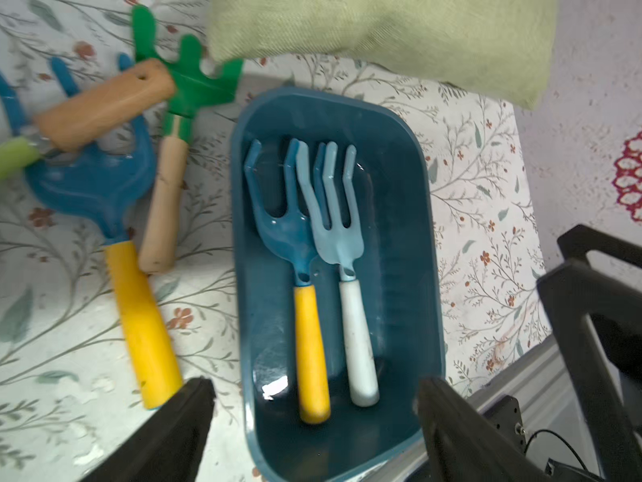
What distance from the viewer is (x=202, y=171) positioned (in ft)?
0.684

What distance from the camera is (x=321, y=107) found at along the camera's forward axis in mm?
196

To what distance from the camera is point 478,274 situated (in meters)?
0.346

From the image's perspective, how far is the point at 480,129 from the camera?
1.211ft

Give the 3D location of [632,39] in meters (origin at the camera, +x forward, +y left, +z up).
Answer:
(0.355, -0.415, 0.251)

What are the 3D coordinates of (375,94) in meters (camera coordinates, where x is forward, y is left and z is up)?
(0.289, -0.059, 0.149)

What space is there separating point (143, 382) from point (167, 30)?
236 millimetres

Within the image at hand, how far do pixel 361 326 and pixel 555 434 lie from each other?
0.407 m

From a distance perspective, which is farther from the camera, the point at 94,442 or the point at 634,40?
the point at 634,40

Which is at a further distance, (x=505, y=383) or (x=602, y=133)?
(x=602, y=133)

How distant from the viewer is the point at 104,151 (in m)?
0.180

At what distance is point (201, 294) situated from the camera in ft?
0.664

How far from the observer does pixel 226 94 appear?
0.693ft

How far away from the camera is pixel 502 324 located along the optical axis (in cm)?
36.4

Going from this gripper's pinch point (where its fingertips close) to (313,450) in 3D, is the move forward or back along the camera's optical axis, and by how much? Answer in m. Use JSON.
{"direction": "forward", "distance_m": 0.094}

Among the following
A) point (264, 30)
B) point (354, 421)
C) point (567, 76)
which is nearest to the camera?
point (264, 30)

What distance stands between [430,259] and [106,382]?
243 mm

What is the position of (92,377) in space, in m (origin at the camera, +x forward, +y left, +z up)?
(0.171, 0.144, -0.080)

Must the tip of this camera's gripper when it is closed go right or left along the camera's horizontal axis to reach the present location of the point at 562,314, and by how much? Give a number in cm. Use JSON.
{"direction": "right", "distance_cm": 8.0}

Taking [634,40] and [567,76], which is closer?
[634,40]

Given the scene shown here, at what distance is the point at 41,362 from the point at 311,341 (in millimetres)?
167

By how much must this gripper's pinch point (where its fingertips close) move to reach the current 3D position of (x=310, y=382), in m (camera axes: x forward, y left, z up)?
(0.114, 0.009, -0.052)

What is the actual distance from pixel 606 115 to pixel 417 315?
43.5 centimetres

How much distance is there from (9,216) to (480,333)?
0.442m

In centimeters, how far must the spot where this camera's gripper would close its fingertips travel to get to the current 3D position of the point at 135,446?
5.5

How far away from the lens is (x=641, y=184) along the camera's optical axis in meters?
0.378

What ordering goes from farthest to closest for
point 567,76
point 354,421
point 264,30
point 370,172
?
point 567,76
point 370,172
point 354,421
point 264,30
